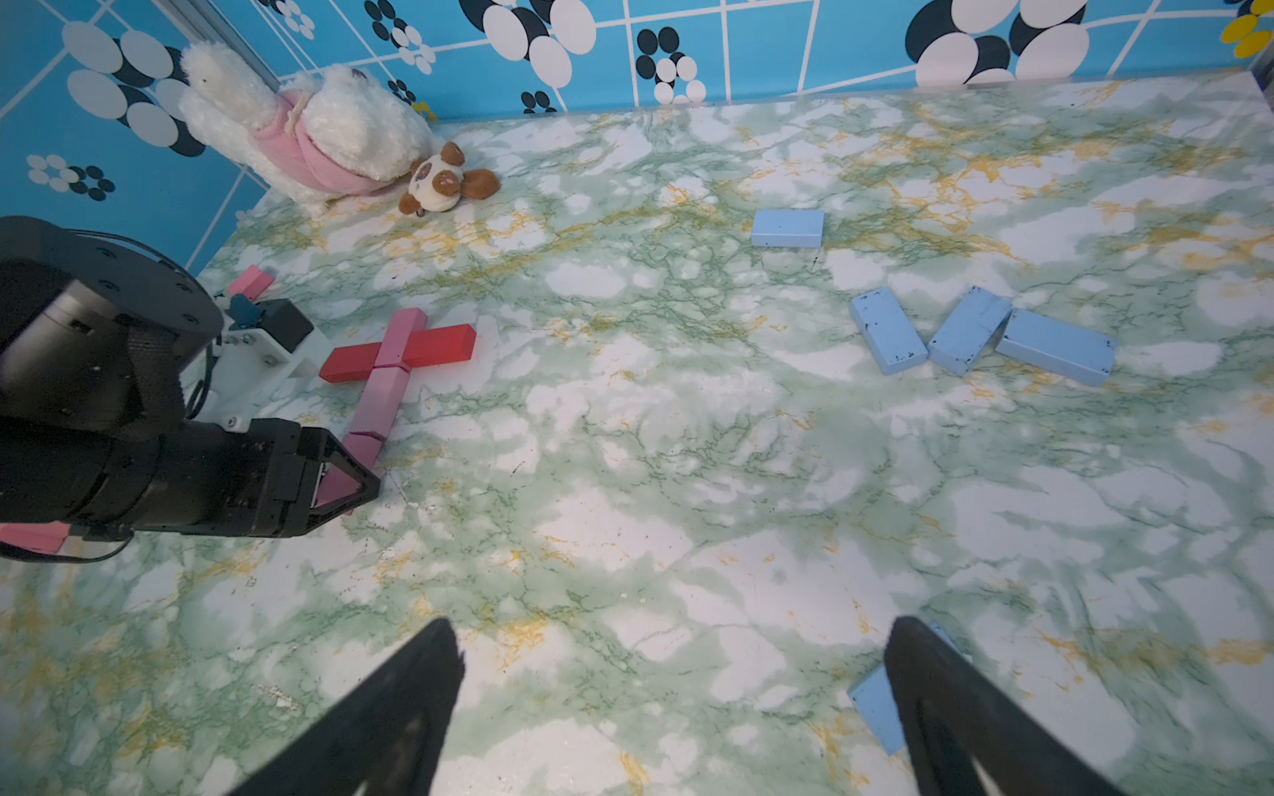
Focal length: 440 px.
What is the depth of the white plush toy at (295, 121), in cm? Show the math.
Physical span ≈ 14.4 cm
Edges: (260, 174), (332, 67)
Span in the image = √((332 - 260)² + (174 - 67)²) = 129 px
Depth = focal length × physical span / span in the image = 440 × 14.4 / 129 = 49.1 cm
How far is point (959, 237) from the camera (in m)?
0.367
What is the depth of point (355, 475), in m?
0.334
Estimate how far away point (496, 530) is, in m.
0.326
